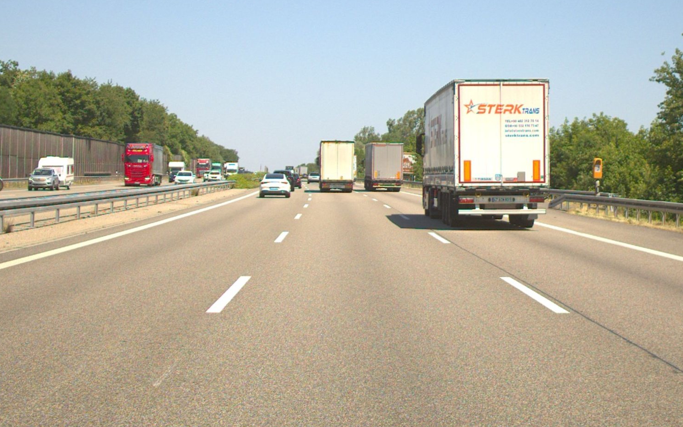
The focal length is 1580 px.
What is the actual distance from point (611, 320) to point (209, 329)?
4178 millimetres

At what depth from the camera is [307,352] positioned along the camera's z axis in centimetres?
1318

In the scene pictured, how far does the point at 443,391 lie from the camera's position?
1087cm

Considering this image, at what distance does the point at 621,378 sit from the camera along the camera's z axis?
38.4 ft

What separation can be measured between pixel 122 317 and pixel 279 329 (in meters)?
2.04

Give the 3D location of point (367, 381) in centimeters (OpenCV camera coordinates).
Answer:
(18, 120, 1137)

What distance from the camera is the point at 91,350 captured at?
13.3 m

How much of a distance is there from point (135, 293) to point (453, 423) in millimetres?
10308

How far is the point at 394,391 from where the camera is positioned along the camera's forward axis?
10.9m

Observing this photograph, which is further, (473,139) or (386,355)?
(473,139)

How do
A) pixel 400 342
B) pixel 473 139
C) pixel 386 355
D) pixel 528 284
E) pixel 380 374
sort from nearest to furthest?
pixel 380 374
pixel 386 355
pixel 400 342
pixel 528 284
pixel 473 139

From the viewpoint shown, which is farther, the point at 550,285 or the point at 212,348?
the point at 550,285

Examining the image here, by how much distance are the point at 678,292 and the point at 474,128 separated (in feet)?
69.1

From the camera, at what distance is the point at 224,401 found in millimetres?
10458

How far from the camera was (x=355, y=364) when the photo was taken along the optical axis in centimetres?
1237

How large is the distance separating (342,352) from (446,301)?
553cm

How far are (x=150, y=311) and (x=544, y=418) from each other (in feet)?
26.1

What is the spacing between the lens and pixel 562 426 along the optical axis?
949 cm

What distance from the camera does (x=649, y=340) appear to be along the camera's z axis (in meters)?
14.4

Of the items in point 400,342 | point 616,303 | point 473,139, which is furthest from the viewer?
point 473,139

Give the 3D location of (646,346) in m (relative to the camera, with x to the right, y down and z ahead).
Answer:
(2.66, 1.15, 13.77)

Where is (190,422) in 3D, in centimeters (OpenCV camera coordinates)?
(-92, 126, 963)

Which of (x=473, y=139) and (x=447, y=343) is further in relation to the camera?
(x=473, y=139)
